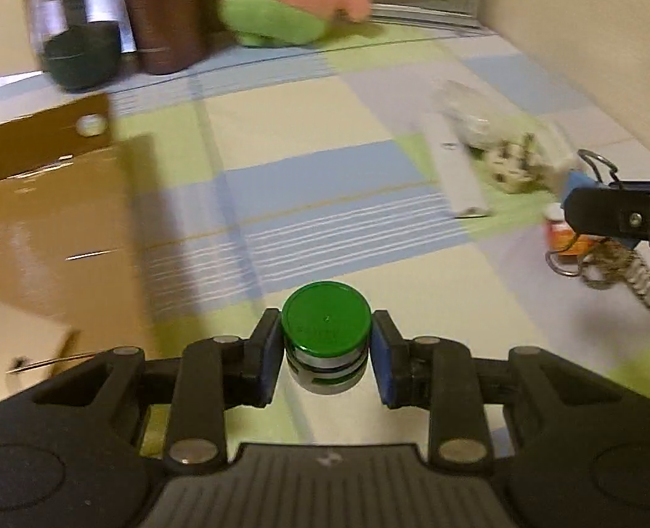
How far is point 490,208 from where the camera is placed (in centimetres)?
37.1

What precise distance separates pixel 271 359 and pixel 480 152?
35.7cm

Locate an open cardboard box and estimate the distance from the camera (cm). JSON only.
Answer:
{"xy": [3, 211], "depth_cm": 36.9}

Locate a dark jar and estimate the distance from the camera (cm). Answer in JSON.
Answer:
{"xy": [80, 26], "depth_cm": 47.2}

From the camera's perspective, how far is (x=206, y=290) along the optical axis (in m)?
0.327

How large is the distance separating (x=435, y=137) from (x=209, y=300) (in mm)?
254

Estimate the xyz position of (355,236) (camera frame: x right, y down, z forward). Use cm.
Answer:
(2.3, -2.1, 35.7)

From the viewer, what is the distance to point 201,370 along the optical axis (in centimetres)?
9.3

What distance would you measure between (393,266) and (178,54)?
1.343ft

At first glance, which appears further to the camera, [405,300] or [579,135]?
[579,135]

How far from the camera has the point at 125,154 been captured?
1.425 ft

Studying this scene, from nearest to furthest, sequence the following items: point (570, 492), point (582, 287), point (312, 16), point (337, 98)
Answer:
1. point (570, 492)
2. point (582, 287)
3. point (337, 98)
4. point (312, 16)

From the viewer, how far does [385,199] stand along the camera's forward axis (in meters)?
0.383

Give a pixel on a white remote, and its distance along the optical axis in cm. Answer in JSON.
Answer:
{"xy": [456, 165], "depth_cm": 39.2}

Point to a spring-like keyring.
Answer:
(625, 270)

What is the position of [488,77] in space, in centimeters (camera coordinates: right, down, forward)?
(20.8, -23.1, 52.2)

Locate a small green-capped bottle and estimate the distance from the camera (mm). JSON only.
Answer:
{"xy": [326, 337], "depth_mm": 140}

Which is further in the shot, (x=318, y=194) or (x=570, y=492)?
(x=318, y=194)

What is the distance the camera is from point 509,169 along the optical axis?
37.8 cm

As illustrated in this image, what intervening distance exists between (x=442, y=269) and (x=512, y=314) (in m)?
0.062

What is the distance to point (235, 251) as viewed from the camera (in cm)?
35.0

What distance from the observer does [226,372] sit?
0.354ft
